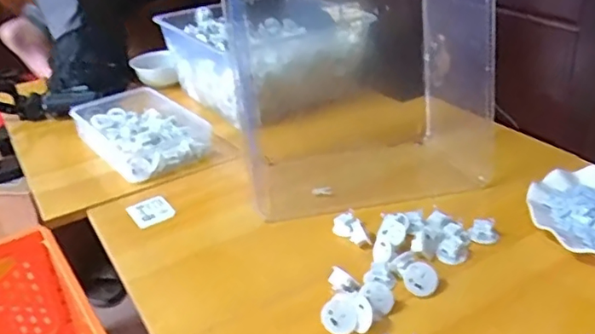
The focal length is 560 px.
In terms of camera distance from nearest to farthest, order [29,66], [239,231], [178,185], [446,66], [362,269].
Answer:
[362,269] < [239,231] < [178,185] < [446,66] < [29,66]

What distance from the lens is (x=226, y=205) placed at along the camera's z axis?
28.85 inches

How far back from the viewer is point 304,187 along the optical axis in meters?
0.759

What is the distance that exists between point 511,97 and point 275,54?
1.466 feet

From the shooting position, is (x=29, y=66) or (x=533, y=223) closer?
(x=533, y=223)

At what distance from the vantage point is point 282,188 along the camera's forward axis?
752 millimetres

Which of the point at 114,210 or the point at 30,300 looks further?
the point at 30,300

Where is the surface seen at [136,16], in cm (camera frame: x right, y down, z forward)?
(-43.0, -40.2, 151.0)

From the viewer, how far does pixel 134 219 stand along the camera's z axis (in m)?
0.720

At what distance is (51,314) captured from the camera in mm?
1198

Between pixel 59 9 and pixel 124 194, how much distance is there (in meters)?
0.670

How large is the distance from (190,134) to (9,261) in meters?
0.500

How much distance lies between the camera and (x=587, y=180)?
0.688 meters

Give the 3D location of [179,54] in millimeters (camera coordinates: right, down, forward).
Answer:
(-216, -205, 1034)

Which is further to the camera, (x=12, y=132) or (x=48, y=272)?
(x=48, y=272)

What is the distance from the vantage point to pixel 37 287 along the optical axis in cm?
113.0

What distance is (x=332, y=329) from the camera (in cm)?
51.5

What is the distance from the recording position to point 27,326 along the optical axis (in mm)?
1171

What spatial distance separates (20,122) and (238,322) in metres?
0.669

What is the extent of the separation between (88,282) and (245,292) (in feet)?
1.981

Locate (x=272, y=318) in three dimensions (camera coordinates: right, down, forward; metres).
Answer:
(-0.025, 0.152, 0.566)

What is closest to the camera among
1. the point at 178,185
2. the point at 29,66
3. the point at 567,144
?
the point at 178,185

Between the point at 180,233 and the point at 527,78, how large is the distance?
64.9 centimetres
